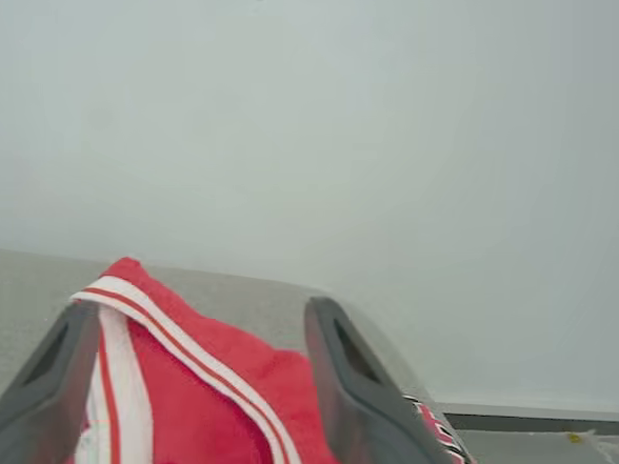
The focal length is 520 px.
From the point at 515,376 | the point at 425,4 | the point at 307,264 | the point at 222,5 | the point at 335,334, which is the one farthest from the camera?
the point at 515,376

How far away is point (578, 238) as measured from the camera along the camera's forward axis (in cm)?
75.9

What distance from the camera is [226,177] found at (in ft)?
1.80

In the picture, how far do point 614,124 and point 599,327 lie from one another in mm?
344

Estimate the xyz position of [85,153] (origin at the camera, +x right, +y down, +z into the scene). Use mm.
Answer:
(-218, -80, 488)

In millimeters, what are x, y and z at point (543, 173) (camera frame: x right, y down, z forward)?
(278, -68, 688)

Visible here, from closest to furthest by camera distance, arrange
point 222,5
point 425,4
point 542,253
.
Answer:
point 222,5, point 425,4, point 542,253

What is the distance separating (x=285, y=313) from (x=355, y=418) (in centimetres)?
34.4

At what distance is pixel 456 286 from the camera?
0.73m

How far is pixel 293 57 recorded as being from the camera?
520 millimetres

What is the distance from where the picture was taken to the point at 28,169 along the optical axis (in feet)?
1.56

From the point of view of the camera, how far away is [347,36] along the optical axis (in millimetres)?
531

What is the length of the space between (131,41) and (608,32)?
0.50m

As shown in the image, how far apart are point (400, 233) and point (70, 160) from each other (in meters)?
0.39

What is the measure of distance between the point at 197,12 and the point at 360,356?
0.45m

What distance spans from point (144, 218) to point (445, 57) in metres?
0.35

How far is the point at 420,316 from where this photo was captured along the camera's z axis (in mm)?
735

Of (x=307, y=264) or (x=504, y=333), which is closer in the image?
(x=307, y=264)

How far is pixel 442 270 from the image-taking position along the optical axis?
2.325ft

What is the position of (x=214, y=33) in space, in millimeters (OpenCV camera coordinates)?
(-88, -181, 485)

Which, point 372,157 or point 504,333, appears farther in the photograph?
point 504,333

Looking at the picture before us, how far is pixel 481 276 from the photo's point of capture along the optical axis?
0.74m

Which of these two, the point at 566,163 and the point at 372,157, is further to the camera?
the point at 566,163
